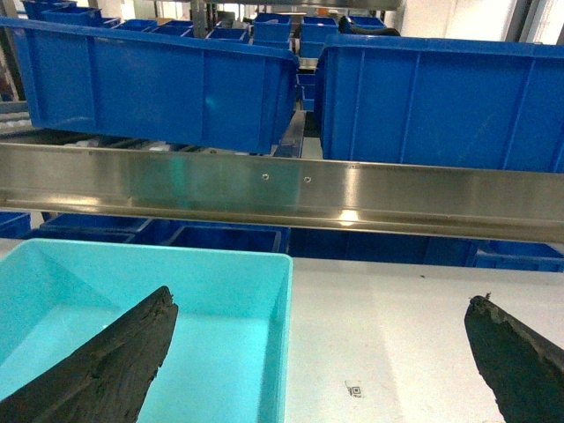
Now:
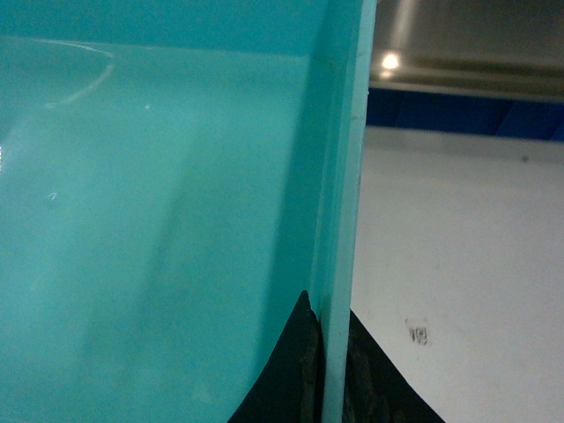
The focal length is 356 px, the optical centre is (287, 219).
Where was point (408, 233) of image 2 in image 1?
[344, 325]
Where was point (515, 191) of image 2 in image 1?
[418, 295]
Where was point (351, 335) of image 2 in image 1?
on the gripper
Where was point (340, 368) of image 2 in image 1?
on the gripper
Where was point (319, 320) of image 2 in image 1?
on the gripper
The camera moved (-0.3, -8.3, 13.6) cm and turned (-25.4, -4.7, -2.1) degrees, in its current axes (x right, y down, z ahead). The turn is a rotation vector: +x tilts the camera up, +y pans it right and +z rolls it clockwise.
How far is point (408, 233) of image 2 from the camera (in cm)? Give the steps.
Match in image 1: (344, 325)
Lens distortion: small
Corrected for the turn = (344, 325) rotated by (25.4, 4.7, 2.1) degrees = (372, 167)
Parallax in y = 167 - 233 = -66 px
Pixels from centre = 167 - 219 = -52 px
Depth = (focal length * move down - pixels from centre * move ahead) / parallax = (356 * (-8.3) - (-52) * 13.6) / (-66) = (-2954.8 - (-707.2)) / (-66) = -2247.6 / (-66) = 34.1 cm
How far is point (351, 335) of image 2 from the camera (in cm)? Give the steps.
Match in image 1: it moves with the camera, so can't triangulate
Estimated depth: about 7.7 cm
